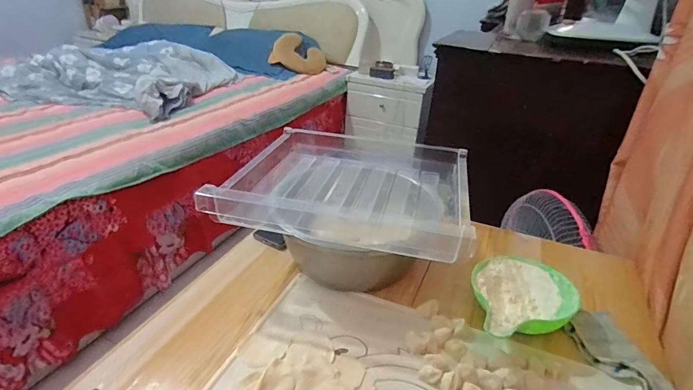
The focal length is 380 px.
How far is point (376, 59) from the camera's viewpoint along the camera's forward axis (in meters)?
2.297

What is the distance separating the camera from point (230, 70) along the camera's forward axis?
6.591 feet

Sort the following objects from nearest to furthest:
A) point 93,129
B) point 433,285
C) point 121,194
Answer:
point 433,285 → point 121,194 → point 93,129

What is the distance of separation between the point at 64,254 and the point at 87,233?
0.071 metres

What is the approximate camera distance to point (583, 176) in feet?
3.337

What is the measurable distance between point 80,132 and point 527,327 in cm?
140.7

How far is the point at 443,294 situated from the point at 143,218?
0.932m

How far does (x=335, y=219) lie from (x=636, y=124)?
68.7 cm

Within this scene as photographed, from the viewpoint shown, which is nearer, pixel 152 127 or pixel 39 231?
pixel 39 231

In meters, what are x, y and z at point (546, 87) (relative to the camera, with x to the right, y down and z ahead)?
(0.531, -0.285, 1.021)

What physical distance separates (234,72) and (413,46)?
3.434 feet

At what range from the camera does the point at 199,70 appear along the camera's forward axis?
1910 mm

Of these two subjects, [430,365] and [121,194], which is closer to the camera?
[430,365]

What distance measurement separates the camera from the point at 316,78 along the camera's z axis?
6.627ft

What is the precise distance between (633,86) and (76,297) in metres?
1.485

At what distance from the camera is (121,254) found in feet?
3.691

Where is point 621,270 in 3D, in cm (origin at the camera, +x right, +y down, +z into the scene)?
(50.3, 13.8, 70.4)

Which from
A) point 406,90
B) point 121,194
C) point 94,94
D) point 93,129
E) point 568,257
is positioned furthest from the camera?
point 406,90

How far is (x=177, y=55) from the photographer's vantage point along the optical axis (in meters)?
1.938

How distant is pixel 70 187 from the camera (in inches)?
38.98

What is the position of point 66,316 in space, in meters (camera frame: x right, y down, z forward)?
(-0.734, 0.319, 1.011)

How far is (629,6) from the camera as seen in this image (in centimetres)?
111.6

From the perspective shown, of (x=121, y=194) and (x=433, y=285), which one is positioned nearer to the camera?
(x=433, y=285)
